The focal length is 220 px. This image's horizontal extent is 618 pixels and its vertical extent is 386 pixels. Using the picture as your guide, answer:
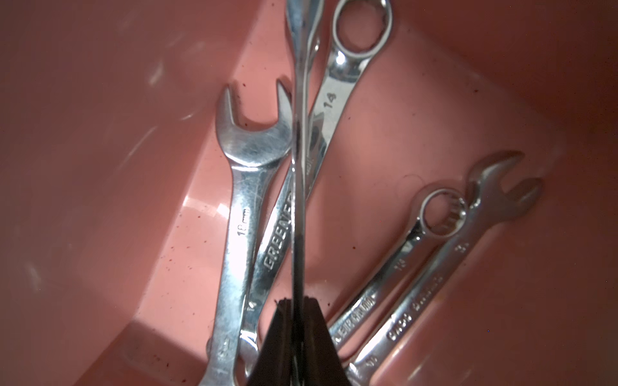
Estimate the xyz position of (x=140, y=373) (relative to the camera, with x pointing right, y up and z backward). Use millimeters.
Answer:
(-89, -95, -120)

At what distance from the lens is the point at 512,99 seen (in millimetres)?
87

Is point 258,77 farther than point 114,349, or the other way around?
point 114,349

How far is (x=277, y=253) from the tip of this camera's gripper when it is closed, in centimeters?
2.7

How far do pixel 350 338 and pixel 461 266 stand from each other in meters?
0.063

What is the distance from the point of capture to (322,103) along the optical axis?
8.9 cm

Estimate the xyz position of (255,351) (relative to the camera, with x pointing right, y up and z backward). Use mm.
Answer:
(-25, -79, -115)

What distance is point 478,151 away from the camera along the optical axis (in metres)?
0.091

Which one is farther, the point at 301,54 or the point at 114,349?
the point at 114,349

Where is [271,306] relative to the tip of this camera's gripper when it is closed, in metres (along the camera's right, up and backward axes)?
(-0.016, -0.005, -0.016)

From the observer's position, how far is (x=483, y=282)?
0.105 meters

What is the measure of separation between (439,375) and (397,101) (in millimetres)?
136

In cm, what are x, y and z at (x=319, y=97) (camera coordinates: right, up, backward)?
(0.7, 3.6, -8.8)

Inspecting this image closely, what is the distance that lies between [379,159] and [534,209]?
0.073 metres

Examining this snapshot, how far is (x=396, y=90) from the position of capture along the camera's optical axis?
0.088m

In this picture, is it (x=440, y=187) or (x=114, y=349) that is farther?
(x=114, y=349)

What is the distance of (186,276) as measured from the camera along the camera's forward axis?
11.0cm

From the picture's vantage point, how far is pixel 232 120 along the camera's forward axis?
0.092 meters

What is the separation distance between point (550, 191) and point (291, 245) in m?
0.116

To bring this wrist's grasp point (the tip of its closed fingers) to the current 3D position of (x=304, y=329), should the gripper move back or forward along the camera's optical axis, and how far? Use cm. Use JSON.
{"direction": "back", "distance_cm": 2.1}

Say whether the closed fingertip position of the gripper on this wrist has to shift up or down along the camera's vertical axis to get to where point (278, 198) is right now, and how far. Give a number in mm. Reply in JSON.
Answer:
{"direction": "up", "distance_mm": 47}

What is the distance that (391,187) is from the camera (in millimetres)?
96

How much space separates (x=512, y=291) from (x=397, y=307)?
0.187 ft

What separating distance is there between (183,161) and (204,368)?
0.359ft

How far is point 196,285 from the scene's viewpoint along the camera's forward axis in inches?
4.37
